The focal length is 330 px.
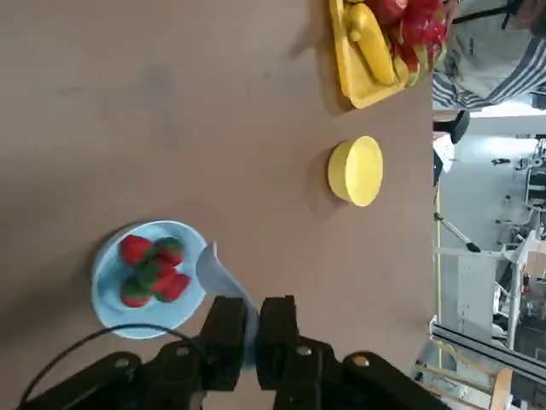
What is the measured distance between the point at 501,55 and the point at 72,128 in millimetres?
1253

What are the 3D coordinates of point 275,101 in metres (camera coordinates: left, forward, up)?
(0.001, 0.460, 0.150)

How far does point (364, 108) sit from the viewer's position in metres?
0.62

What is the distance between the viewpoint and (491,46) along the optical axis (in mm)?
1056

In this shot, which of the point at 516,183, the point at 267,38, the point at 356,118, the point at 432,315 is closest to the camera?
the point at 267,38

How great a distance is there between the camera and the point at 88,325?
329 mm

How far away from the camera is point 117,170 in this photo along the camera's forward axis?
32.8cm

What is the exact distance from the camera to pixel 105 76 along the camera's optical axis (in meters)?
0.31

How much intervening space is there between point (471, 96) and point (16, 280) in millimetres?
1371

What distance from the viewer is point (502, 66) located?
1063 millimetres

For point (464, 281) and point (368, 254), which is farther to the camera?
point (464, 281)

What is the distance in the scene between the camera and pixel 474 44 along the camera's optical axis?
3.555 ft

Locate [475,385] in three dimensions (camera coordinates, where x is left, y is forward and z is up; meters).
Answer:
(-1.617, 2.644, -1.433)

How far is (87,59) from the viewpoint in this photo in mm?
297

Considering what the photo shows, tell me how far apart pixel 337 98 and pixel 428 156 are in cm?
42.1

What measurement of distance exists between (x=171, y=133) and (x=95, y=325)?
215 mm

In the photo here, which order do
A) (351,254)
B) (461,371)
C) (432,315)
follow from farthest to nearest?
(461,371)
(432,315)
(351,254)

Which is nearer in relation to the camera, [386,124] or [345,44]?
[345,44]

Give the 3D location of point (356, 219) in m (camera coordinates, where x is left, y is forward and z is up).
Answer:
(-0.159, 0.651, -0.021)

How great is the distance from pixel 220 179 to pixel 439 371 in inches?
130.22

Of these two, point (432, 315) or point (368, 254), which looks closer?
point (368, 254)

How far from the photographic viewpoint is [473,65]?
3.621 feet
